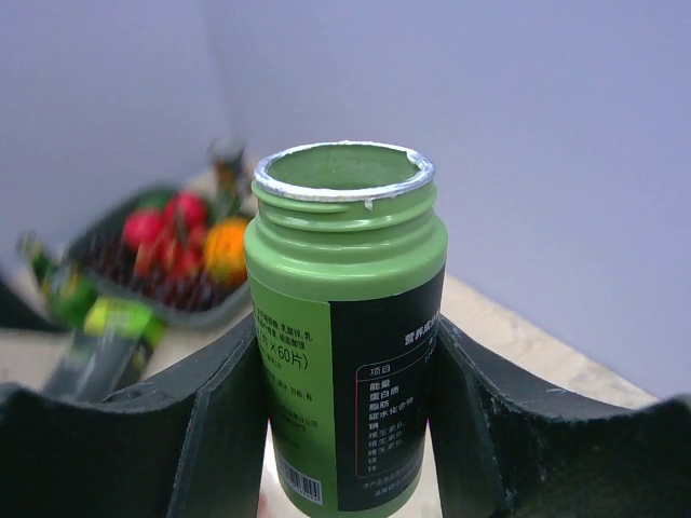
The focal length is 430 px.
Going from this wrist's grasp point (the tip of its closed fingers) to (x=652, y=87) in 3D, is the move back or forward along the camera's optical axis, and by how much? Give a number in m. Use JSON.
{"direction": "forward", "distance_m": 0.246}

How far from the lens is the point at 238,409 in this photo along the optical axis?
0.094 metres

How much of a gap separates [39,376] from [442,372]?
743 mm

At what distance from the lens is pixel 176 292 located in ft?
2.201

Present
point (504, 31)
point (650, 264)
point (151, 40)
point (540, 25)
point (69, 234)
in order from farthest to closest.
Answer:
point (69, 234) > point (151, 40) > point (650, 264) > point (504, 31) > point (540, 25)

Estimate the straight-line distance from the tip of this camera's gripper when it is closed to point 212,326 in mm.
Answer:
545

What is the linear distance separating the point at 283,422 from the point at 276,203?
61 mm

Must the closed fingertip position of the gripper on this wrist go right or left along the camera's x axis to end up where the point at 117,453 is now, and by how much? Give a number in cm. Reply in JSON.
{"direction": "left", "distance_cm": 2.8}

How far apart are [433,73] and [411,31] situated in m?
0.059

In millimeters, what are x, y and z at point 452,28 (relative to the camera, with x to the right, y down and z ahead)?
(118, -282, 501)

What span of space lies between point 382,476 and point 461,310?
0.617 m

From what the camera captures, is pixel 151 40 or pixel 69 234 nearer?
pixel 151 40

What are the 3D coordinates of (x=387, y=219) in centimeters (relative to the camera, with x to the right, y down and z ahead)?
(0.6, -0.9, 8.3)

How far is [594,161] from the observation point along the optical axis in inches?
18.60

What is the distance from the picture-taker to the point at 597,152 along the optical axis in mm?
464

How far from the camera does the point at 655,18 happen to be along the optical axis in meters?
0.368

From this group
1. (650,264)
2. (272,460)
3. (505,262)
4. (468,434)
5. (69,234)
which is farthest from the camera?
(69,234)

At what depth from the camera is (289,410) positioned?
0.107 metres

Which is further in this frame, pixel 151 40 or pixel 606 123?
pixel 151 40

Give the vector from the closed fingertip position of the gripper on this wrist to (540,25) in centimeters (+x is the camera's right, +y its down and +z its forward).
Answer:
(19.3, -26.5, 28.3)

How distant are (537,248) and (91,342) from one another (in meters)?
0.659

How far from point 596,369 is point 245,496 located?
25.84 inches

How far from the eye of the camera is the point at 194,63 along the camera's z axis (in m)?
0.878

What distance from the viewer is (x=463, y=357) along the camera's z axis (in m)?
0.098

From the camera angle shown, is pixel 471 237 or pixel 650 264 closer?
pixel 650 264

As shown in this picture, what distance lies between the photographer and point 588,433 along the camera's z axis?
0.154 feet

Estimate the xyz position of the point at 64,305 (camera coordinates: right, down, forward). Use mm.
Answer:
(-426, 59, 618)
